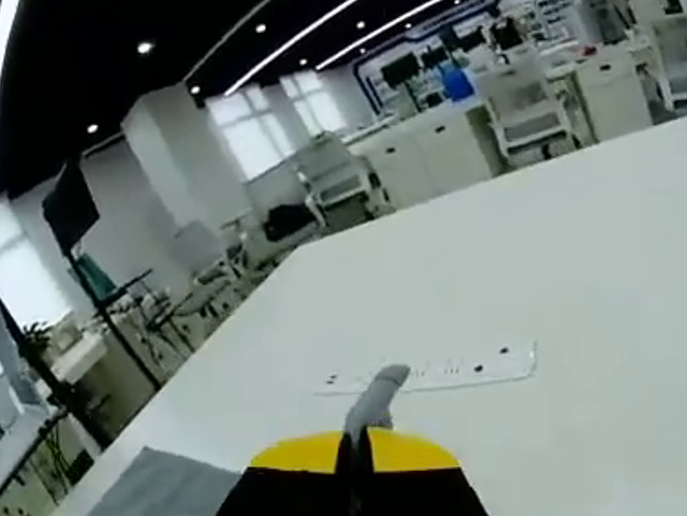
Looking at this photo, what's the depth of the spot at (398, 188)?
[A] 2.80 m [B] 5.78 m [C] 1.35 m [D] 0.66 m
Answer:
A
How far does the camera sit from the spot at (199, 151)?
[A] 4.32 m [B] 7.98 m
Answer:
A
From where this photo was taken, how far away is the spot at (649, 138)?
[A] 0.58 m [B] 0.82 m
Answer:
A
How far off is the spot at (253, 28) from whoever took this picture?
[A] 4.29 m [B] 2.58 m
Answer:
A
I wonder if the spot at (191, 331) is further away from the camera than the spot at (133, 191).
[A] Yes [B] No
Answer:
B
